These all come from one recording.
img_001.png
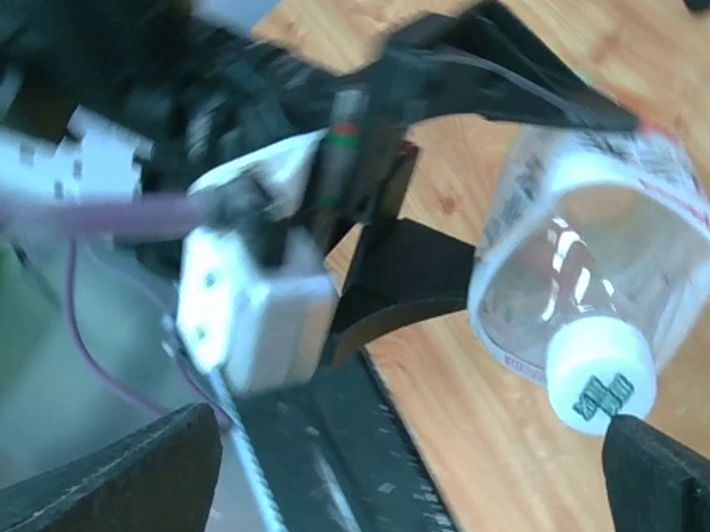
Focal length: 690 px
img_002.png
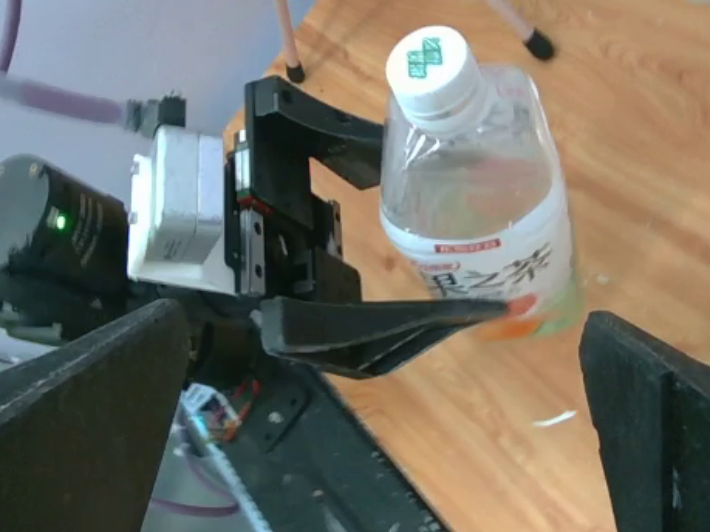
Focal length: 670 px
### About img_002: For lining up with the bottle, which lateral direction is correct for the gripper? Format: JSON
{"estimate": "right"}

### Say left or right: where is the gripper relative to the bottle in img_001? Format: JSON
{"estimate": "left"}

